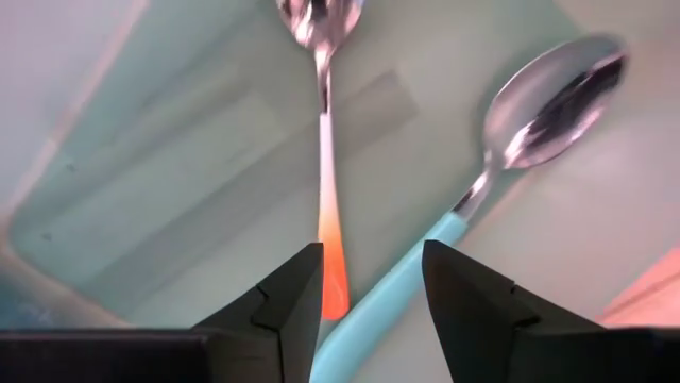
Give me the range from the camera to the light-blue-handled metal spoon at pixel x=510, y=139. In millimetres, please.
139 mm
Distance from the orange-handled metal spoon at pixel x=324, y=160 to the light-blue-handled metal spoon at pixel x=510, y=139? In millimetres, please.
77 mm
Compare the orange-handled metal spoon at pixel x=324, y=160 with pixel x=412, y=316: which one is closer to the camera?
The orange-handled metal spoon at pixel x=324, y=160
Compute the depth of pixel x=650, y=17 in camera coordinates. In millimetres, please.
140 mm
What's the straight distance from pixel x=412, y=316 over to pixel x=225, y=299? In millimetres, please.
93 mm
